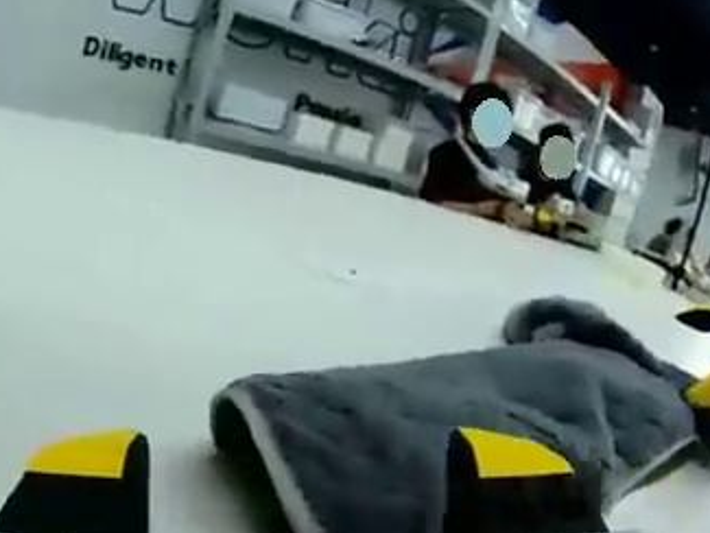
1. Could you estimate how much farther pixel [560, 33] is from the camera than pixel [55, 125] (m)? Roughly is fine.
3.0
2. Depth-wise, pixel [580, 444] or pixel [433, 7]: which comes first?
pixel [580, 444]
3. Compare the depth of pixel [276, 25] and pixel [40, 208]; which is closer to the camera?
pixel [40, 208]
